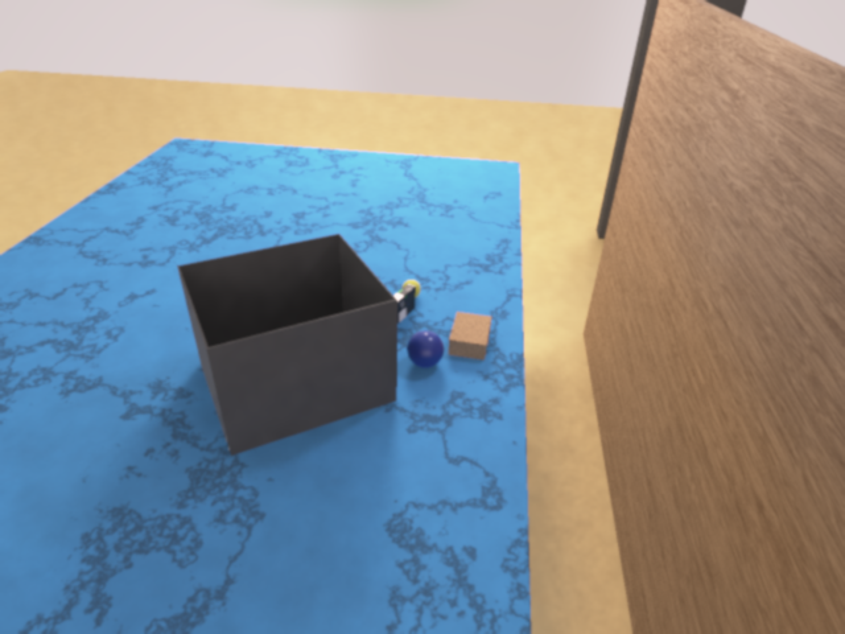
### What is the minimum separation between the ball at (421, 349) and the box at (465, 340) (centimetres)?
1.7 cm

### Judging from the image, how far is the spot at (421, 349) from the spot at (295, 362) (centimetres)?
25.2 cm

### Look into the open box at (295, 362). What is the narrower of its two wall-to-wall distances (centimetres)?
23.3 cm

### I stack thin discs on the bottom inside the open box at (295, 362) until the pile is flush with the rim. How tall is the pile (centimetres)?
20.0 cm

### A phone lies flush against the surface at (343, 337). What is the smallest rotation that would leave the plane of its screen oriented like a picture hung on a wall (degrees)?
0 degrees

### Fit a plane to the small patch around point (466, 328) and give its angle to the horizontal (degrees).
0 degrees

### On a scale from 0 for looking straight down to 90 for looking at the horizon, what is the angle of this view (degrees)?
55 degrees

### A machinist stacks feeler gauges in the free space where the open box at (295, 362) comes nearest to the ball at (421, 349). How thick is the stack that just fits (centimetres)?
5.5 cm

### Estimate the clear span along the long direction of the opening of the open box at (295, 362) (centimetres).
26.9 cm

